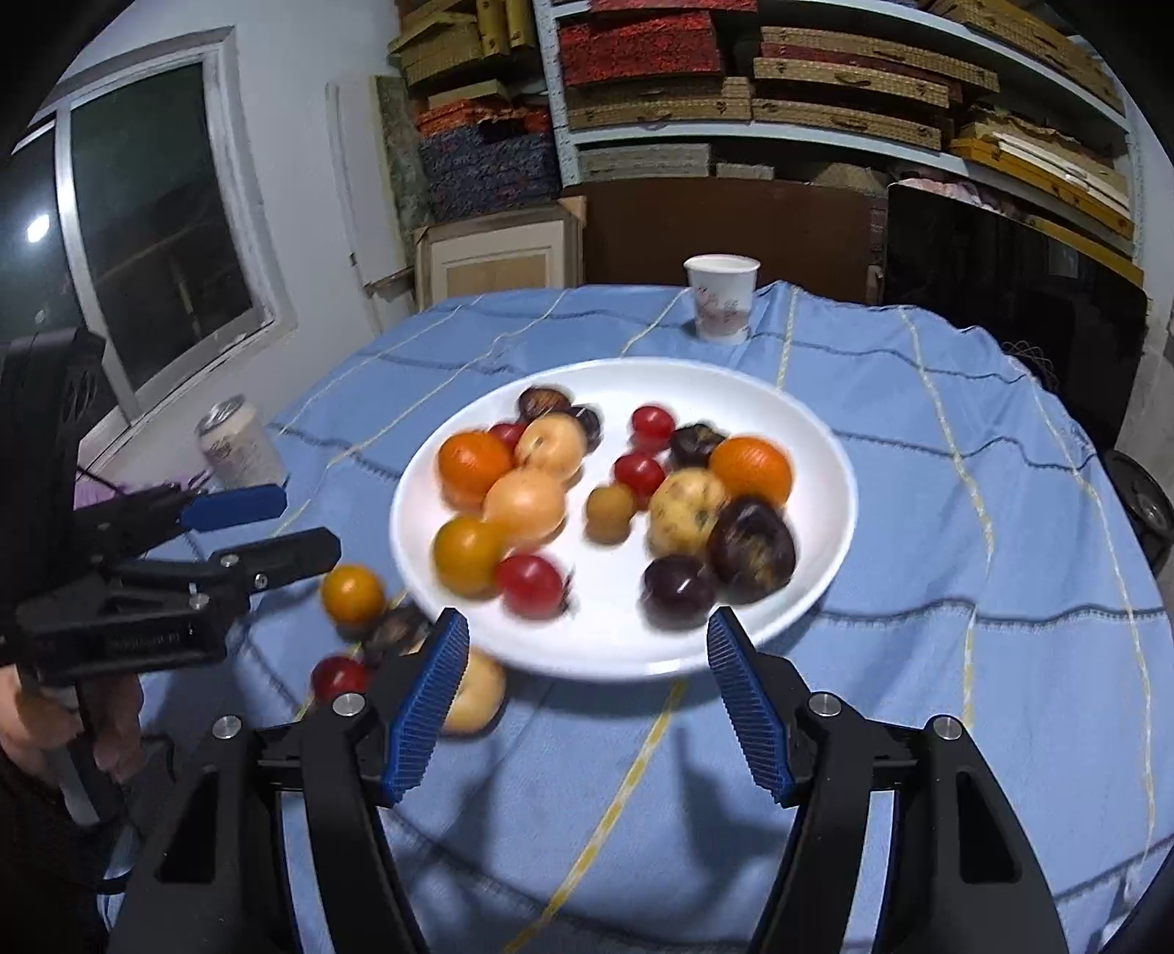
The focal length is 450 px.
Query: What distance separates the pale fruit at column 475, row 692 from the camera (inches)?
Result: Around 6.4 inches.
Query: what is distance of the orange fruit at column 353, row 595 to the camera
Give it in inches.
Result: Maybe 7.9 inches.
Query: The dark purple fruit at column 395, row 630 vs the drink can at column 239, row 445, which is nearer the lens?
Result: The closer one is the dark purple fruit.
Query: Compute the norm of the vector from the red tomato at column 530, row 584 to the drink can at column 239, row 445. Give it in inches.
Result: roughly 11.3 inches
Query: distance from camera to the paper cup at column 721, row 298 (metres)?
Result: Roughly 0.394 metres from the viewpoint.
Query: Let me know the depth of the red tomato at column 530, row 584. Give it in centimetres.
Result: 19.6 centimetres from the camera.
